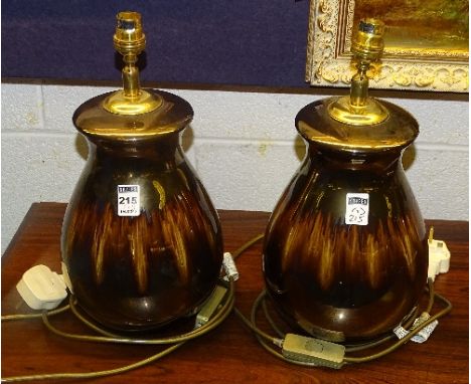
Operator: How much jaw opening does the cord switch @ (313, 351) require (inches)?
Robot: About 1.0 in across.
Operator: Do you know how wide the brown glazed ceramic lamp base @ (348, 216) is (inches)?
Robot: Something like 5.9 in.
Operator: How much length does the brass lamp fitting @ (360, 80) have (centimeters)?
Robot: About 10.7 cm, I think.
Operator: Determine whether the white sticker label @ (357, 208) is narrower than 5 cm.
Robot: yes
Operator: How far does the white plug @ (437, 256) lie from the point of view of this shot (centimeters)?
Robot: Roughly 120.0 cm.
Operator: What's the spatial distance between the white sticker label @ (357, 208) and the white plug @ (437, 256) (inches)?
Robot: About 9.3 in, straight-line.
